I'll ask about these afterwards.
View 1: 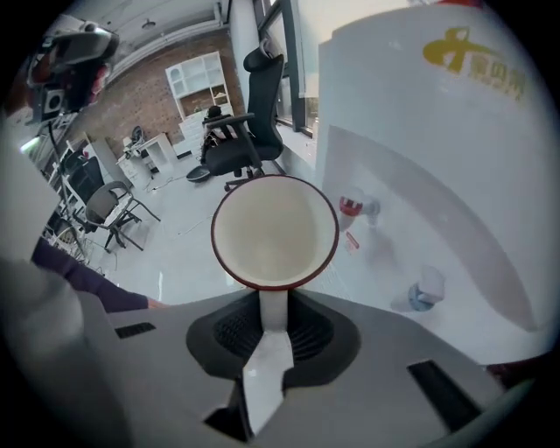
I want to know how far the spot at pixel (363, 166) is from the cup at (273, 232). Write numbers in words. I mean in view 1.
one hundred seventeen millimetres
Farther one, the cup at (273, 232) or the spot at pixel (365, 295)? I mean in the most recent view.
the spot at pixel (365, 295)
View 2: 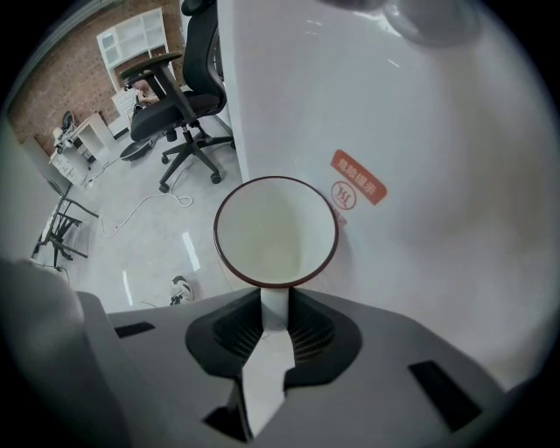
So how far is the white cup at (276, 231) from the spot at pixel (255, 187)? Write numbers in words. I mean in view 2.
thirty-nine millimetres
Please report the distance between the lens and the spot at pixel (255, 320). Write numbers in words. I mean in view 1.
eighty-three millimetres
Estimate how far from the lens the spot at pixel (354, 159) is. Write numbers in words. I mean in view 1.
one hundred twenty-seven millimetres
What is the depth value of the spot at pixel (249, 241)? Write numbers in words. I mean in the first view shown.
ninety-seven millimetres
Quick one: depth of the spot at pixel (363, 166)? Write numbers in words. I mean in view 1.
one hundred twenty-one millimetres
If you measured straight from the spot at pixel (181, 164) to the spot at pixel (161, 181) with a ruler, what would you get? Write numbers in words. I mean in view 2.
two hundred fifty-eight millimetres
